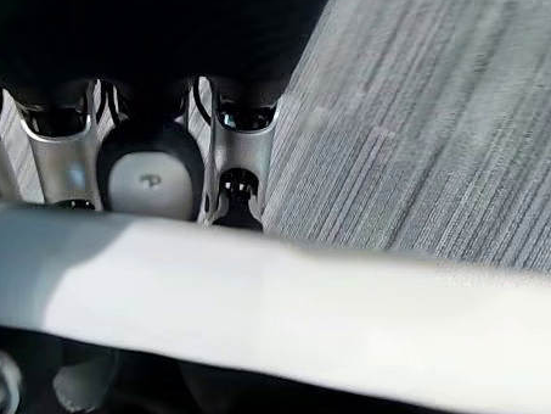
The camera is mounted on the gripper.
camera distance difference the surface at (370,219) vs the surface at (262,283): 48.6 cm.
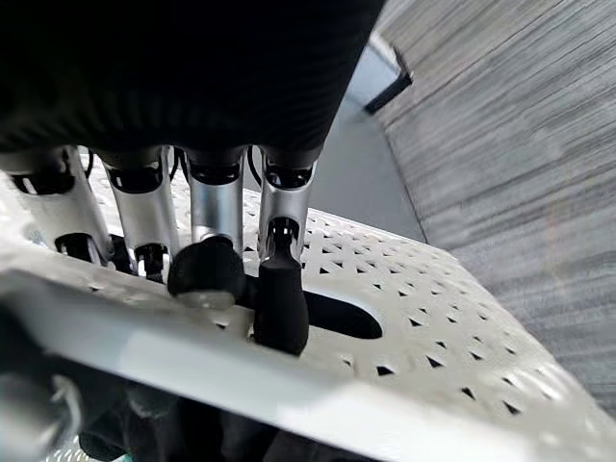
camera distance difference the surface at (497,403) vs the surface at (372,421): 3.1 cm.
